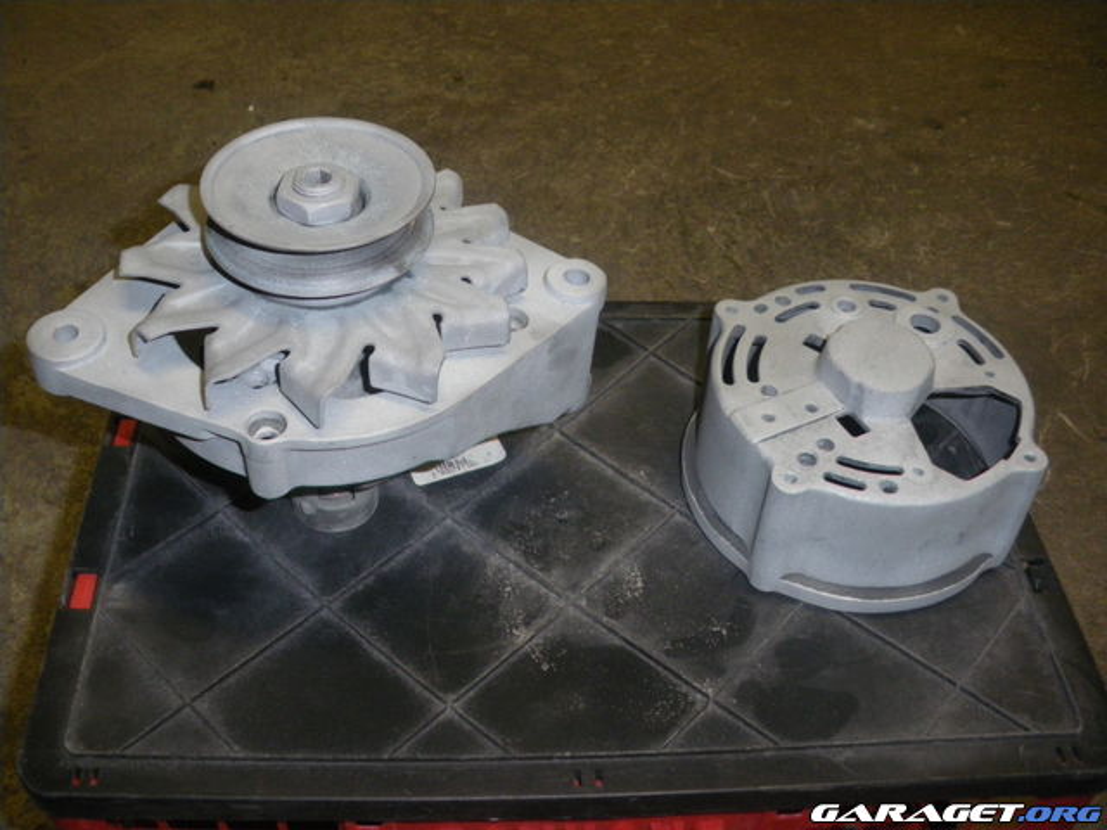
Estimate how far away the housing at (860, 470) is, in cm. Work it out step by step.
Opposite edges: (681, 458), (1049, 461)
Real size ≈ 14.7 cm
Apparent size = √((1049 − 681)² + (461 − 458)²) = 368 px
Focal length ≈ 1150 px
Depth = focal length × real size / apparent size = 1150 × 14.7 / 368 = 45.9 cm
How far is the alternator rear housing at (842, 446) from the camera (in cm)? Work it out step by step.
Opposite edges: (680, 457), (1048, 457)
Real size ≈ 14.7 cm
Apparent size = 1048 − 680 = 368 px
Depth = focal length × real size / apparent size = 1150 × 14.7 / 368 = 45.9 cm
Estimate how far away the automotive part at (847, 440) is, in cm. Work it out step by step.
Opposite edges: (679, 454), (1047, 456)
Real size ≈ 14.7 cm
Apparent size = √((1047 − 679)² + (456 − 454)²) = 368 px
Depth = focal length × real size / apparent size = 1150 × 14.7 / 368 = 45.9 cm
